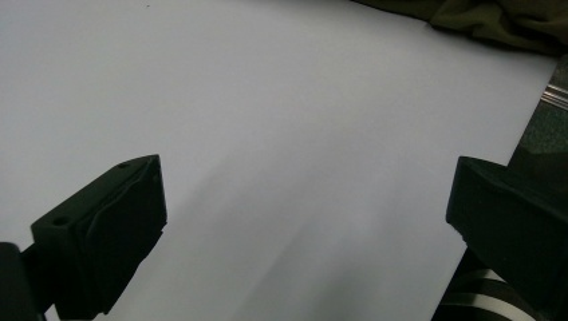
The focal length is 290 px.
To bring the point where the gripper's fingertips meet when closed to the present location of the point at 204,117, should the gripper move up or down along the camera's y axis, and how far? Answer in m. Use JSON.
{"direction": "up", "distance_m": 0.037}

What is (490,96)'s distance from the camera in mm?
191

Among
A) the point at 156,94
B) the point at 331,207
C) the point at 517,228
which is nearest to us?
the point at 517,228

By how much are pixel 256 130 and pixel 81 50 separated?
0.175 meters

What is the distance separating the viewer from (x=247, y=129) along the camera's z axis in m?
0.188

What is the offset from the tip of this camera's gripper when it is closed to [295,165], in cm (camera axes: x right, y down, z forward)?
(-0.3, -0.5, 5.9)

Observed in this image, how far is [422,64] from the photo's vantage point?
20.9 centimetres

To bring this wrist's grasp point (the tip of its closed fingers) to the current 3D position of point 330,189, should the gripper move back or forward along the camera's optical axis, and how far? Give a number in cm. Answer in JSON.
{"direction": "forward", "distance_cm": 5.0}

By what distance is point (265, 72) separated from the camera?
0.214 m

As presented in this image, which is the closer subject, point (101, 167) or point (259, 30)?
point (101, 167)

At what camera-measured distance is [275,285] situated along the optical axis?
139 mm

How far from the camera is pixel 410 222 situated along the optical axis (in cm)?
15.1

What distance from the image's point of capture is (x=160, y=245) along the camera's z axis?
152 millimetres

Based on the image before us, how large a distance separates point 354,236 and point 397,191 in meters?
0.036

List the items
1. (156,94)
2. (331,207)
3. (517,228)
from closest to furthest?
(517,228) → (331,207) → (156,94)

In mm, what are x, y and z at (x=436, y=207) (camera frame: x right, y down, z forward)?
(81, 25, 155)

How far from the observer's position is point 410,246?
0.145 meters

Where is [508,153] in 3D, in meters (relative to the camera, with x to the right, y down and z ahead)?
(0.131, -0.004, 0.169)

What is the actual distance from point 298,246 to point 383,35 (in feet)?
0.585

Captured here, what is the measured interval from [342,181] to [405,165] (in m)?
0.039

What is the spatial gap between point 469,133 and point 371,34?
10.8cm

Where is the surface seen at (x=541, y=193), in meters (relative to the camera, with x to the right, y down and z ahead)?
(0.061, 0.008, 0.068)

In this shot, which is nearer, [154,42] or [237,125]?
[237,125]

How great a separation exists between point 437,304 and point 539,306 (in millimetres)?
75

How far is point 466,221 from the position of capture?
8.2cm

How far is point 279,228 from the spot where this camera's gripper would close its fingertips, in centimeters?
5.0

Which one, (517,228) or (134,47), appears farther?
(134,47)
